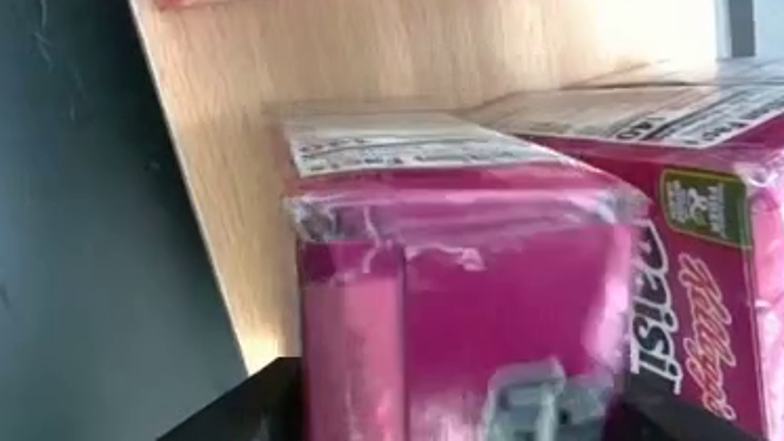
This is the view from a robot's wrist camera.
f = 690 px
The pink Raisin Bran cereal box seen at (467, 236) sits 4 centimetres from the gripper's fingertips.
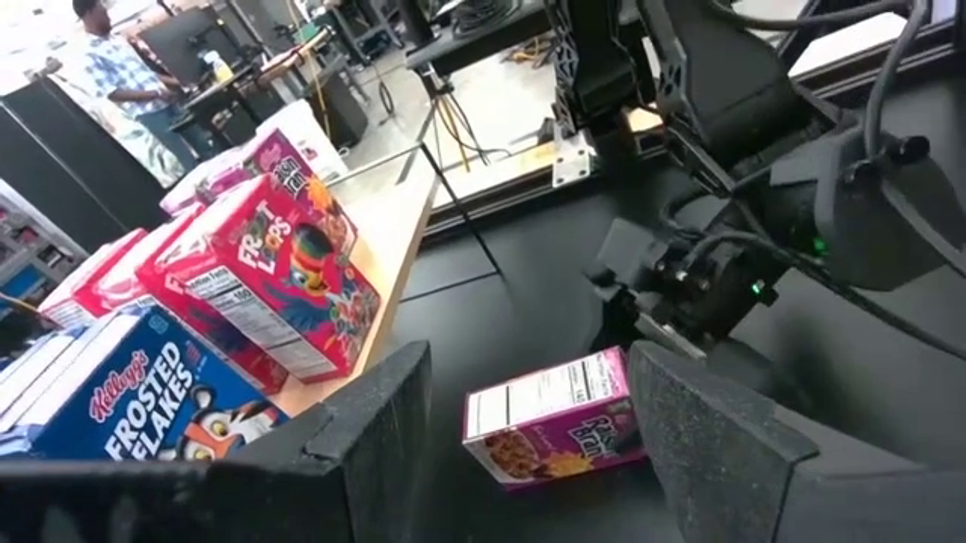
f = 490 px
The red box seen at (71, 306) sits 34 centimetres from the gripper's fingertips.
